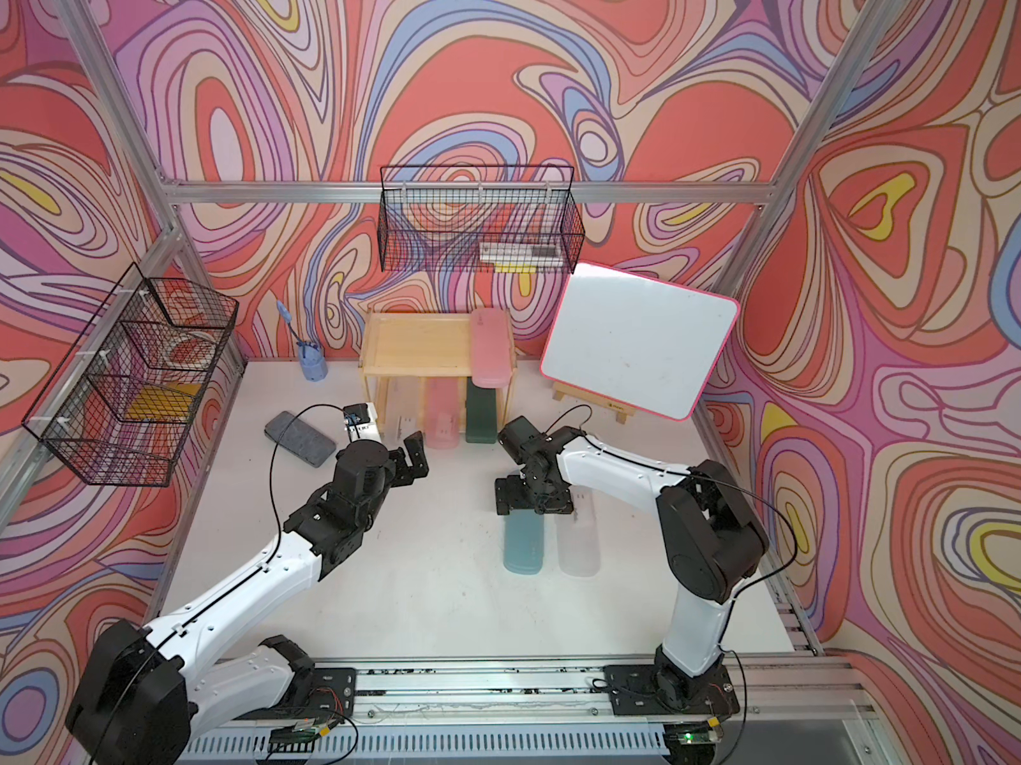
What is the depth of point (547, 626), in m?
0.831
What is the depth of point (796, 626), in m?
0.838
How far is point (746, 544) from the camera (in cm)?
51.3
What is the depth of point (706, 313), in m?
0.953
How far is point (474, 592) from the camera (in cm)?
85.3
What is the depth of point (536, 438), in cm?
76.8
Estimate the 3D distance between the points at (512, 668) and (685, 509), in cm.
46.2
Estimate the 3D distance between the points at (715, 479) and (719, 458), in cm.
65.3
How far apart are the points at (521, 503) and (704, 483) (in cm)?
34.8
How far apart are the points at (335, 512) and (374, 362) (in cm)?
38.5
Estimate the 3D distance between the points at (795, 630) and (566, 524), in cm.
42.7
